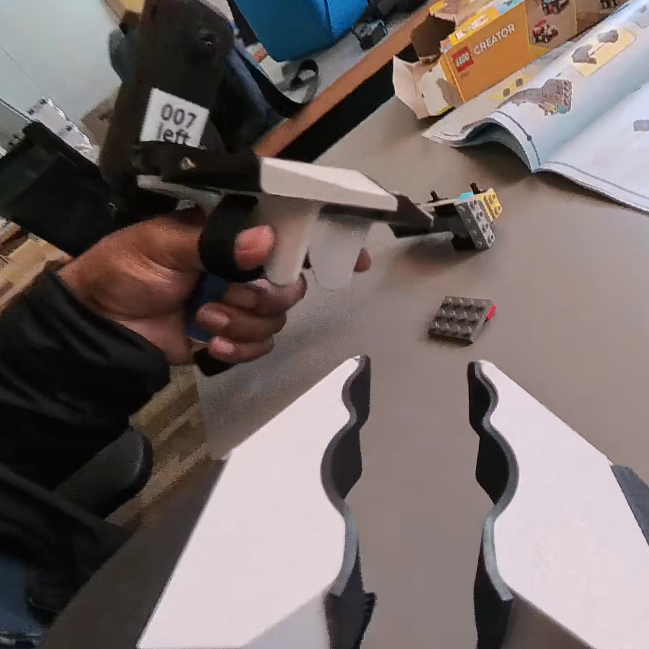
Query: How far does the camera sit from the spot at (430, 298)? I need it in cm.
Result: 30.1
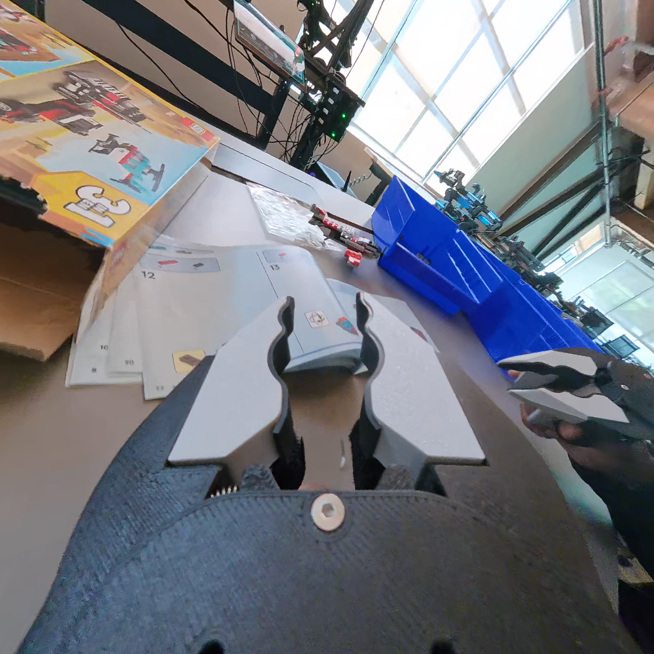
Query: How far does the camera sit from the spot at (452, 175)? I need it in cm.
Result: 232.4
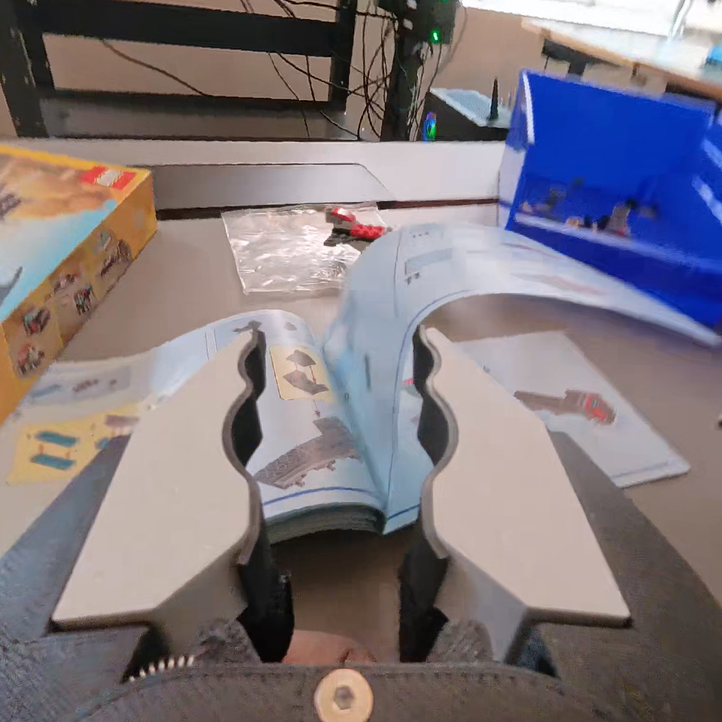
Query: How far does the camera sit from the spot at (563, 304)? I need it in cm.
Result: 39.6
